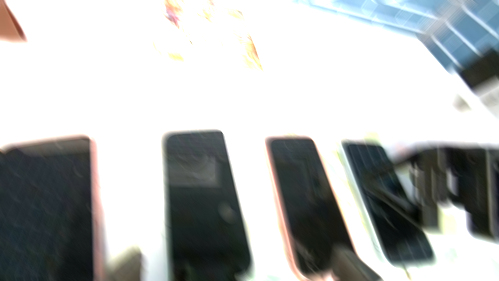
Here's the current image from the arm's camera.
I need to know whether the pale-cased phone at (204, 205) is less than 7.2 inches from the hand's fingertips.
yes
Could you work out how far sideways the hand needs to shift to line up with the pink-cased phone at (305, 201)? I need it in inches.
right by 2.9 inches
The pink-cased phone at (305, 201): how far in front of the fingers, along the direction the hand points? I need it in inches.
~4.0 inches
